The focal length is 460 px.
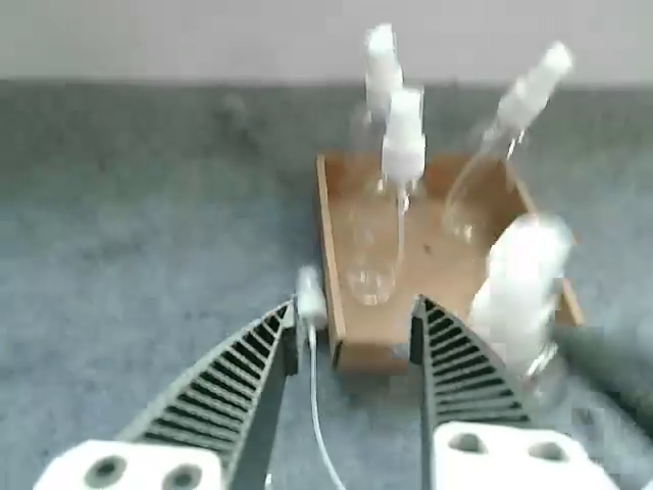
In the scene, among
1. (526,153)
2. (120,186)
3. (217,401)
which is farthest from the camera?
(526,153)

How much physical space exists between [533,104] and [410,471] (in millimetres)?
215

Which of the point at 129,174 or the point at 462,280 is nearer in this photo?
the point at 462,280

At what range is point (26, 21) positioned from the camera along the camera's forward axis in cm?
38.8

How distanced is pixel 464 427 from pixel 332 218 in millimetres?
279

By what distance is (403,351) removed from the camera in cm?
26.9

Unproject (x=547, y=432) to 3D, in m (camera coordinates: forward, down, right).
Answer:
(0.078, 0.032, 0.037)

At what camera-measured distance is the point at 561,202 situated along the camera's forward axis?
1.233ft

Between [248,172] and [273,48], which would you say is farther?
[273,48]

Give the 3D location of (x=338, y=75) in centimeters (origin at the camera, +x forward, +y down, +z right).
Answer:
(45.8, -16.8, 1.1)

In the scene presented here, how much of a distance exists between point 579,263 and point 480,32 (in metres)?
0.245

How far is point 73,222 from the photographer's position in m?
0.340

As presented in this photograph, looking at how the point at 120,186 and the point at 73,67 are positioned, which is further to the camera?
the point at 73,67

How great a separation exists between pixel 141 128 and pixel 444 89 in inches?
11.28

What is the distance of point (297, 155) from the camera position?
39.2 centimetres

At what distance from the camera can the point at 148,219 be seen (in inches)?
13.57

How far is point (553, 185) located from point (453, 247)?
4.64 inches

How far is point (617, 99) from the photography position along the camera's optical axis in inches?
18.19

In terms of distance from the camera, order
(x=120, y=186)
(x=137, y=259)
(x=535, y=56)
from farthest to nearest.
(x=535, y=56) → (x=120, y=186) → (x=137, y=259)

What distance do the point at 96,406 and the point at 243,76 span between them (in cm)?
31.9

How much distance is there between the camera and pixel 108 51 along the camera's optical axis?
0.417 metres

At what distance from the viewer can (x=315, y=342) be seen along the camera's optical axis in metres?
0.293

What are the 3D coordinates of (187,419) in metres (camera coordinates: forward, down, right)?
(0.087, 0.033, -0.026)
